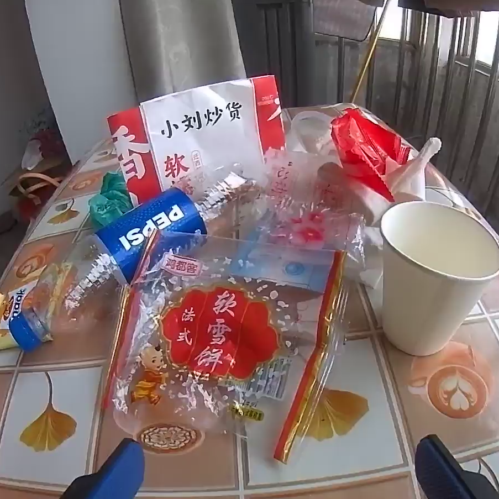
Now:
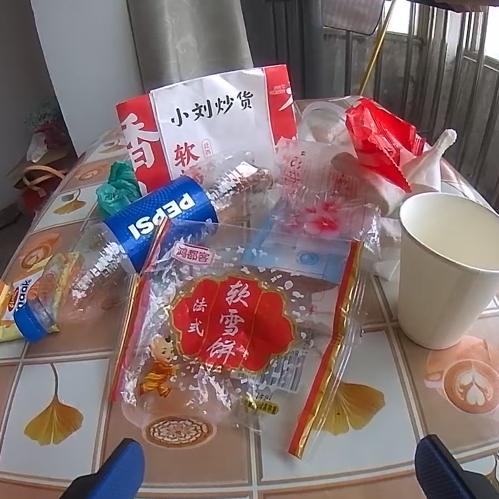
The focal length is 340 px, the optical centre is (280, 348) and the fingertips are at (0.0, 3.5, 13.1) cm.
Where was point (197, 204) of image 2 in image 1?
[185, 216]
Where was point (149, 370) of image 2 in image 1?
[139, 378]
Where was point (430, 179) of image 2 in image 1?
[415, 187]
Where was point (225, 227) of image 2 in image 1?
[212, 238]
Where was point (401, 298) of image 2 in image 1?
[385, 306]
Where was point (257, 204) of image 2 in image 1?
[246, 214]
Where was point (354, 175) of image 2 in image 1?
[340, 185]
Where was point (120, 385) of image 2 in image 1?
[112, 393]
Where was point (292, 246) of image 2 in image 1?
[277, 256]
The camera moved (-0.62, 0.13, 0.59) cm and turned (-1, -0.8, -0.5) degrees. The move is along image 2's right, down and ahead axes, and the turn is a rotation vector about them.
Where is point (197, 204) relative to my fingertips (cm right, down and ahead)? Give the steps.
In image 1: (185, 216)
Lens distortion: too large to triangulate
Depth: about 24.0 cm
Right of the camera: about -6.4 cm
Down from the camera: about -11.1 cm
Offset = (right, down, depth) - fingertips = (-6.4, -11.1, 24.0) - (0.0, 3.5, 13.1) = (-6.4, -14.6, 10.9) cm
Between the fingers? no
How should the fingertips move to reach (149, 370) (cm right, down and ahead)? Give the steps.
In image 1: (139, 378)
Lens distortion: small
Without the rotation = (139, 378) rotated by (1, 0.8, 0.5) degrees = (144, 371)
Disparity in x = 144 - 149 = -5 px, too small to triangulate
Depth: about 20.4 cm
Right of the camera: about -8.3 cm
Down from the camera: about 1.4 cm
Offset = (right, down, depth) - fingertips = (-8.3, 1.4, 20.4) - (0.0, 3.5, 13.1) = (-8.3, -2.1, 7.3) cm
Between the fingers? no
